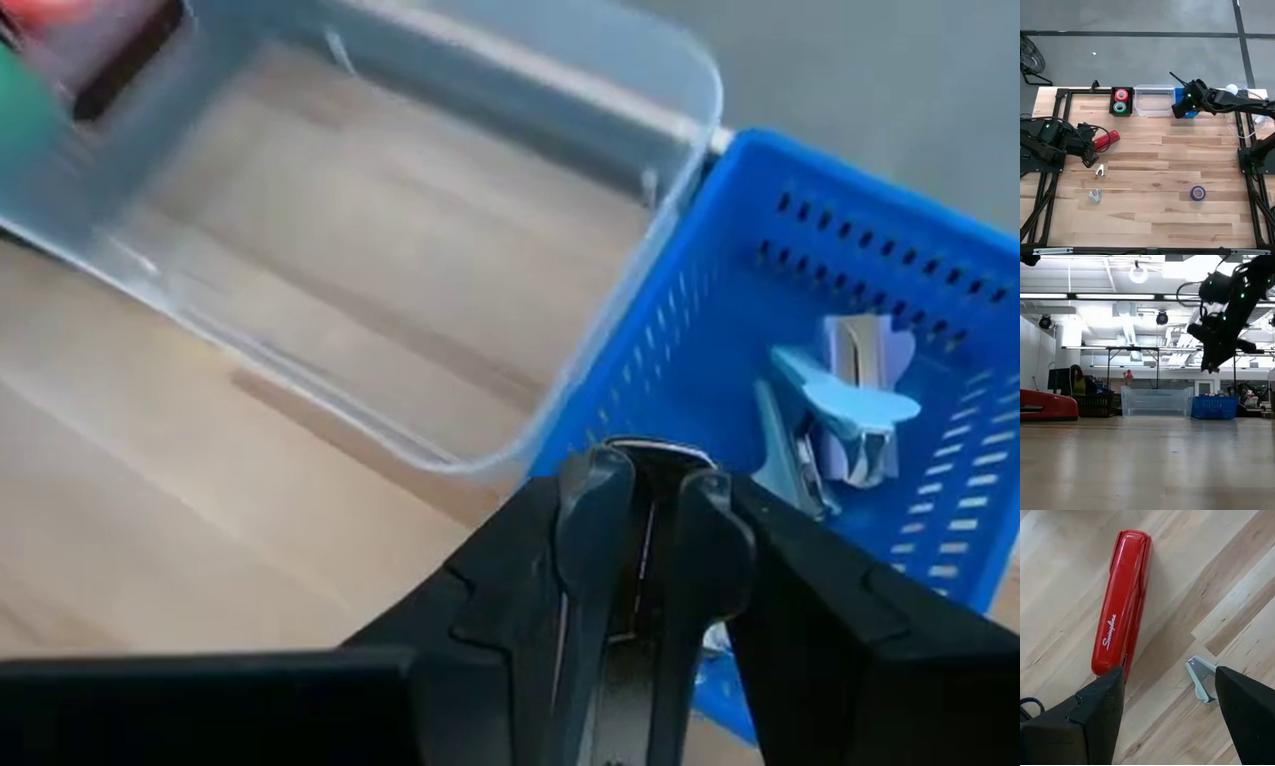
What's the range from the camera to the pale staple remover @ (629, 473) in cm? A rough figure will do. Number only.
10
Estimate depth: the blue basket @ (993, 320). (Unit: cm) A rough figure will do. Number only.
20
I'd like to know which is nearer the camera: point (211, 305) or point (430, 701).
point (430, 701)
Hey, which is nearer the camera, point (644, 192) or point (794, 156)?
point (794, 156)
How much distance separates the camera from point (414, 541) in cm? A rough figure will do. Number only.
24
